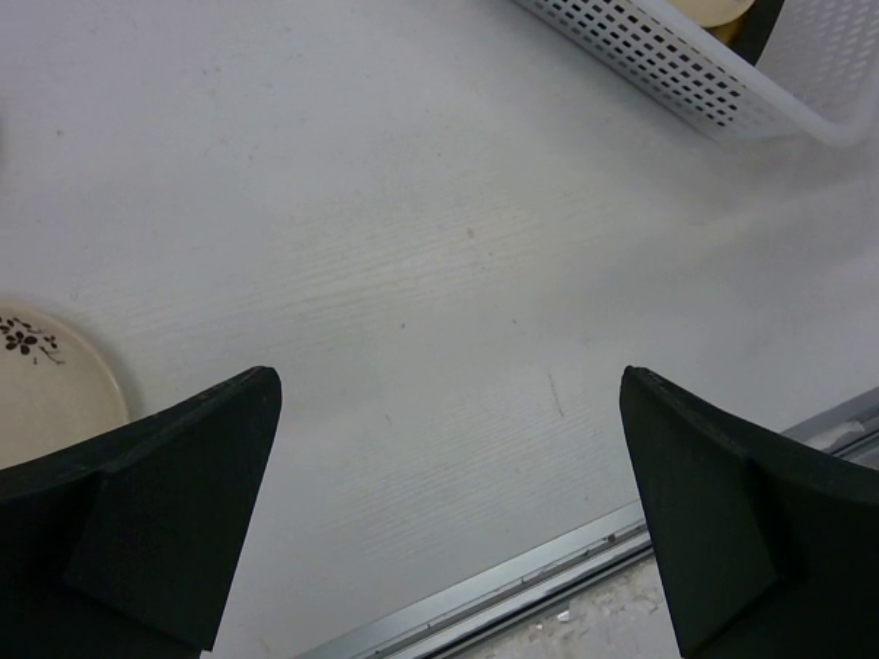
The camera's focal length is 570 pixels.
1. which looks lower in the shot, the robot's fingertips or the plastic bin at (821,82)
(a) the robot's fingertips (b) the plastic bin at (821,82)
a
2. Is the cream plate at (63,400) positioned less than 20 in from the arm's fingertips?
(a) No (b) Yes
b
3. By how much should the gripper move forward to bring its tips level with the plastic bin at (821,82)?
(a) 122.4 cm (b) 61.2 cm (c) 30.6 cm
c
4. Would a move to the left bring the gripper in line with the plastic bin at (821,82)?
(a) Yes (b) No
b
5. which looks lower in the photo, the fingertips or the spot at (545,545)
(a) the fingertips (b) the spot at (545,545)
b
